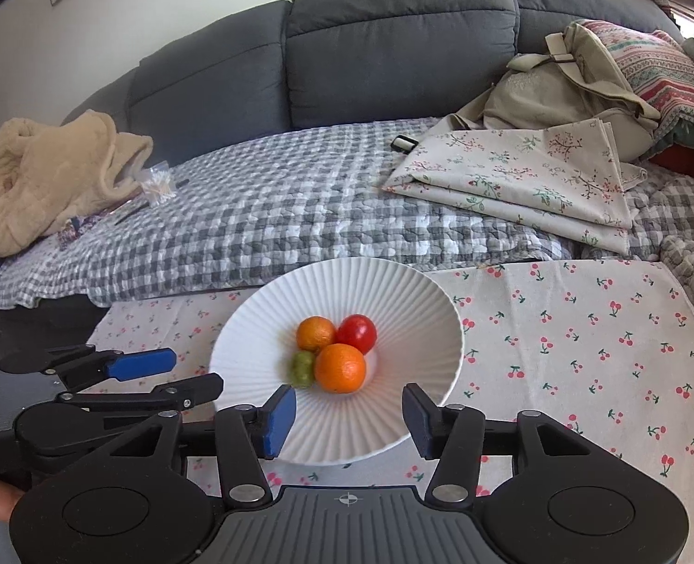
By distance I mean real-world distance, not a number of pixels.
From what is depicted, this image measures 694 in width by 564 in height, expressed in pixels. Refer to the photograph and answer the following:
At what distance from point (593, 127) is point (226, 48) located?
92.3cm

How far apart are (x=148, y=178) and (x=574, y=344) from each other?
74.4cm

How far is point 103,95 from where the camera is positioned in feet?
3.11

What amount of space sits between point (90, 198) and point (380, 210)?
3.011ft

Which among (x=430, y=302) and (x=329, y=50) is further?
(x=329, y=50)

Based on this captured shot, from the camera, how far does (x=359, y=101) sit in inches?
28.81

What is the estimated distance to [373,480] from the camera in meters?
0.22

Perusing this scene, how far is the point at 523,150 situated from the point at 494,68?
335 mm

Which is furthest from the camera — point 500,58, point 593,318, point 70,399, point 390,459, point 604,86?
point 500,58

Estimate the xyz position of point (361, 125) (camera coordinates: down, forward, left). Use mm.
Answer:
(-359, 739, -32)

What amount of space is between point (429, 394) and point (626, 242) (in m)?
0.29

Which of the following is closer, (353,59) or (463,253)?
(463,253)

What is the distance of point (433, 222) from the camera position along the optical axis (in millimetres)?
379

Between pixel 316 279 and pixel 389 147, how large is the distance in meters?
0.35

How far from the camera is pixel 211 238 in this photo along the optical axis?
0.45 meters

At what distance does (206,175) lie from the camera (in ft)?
2.27

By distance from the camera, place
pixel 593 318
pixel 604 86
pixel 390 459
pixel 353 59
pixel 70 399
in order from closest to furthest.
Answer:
pixel 70 399 → pixel 390 459 → pixel 593 318 → pixel 604 86 → pixel 353 59

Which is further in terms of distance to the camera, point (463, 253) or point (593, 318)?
point (463, 253)

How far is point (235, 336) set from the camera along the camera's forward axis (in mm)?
311

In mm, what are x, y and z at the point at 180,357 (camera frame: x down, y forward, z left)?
(85, 364, 195)

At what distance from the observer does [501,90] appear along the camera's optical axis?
54.7cm

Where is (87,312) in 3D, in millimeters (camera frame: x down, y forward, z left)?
(51, 560, 529)

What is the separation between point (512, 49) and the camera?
0.60 meters
